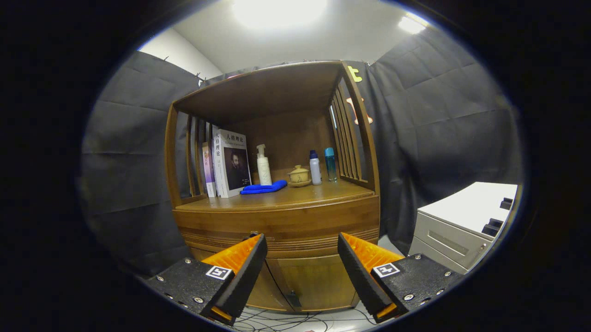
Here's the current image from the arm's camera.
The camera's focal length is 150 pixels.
| the spot at (308, 185) depth (from camera) | 524 mm. |
| the spot at (200, 209) distance to camera | 305 mm. |
| the spot at (181, 170) camera depth | 802 mm. |
| depth to the spot at (215, 149) | 443 mm. |
| range the spot at (357, 256) to the spot at (234, 78) | 470 mm. |
| depth of the spot at (357, 256) | 91 mm. |
